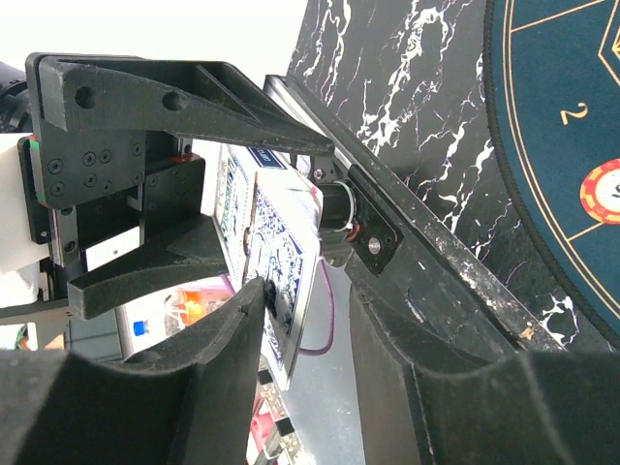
Sideways adjustment for the orange-and-white chip, in centimetres?

Roughly 19.2 cm to the right for the orange-and-white chip.

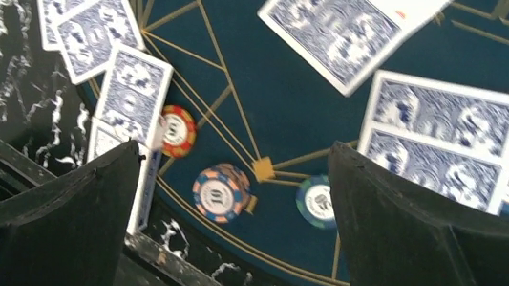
Sideways adjustment for the blue-backed card near <481, 121>, in centimetres?

Roughly 15.4 cm to the right for the blue-backed card near <481, 121>.

